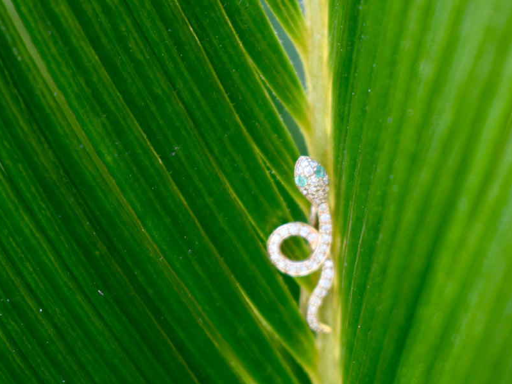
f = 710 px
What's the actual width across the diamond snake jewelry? 0.8cm.
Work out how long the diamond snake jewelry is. 2.3cm.
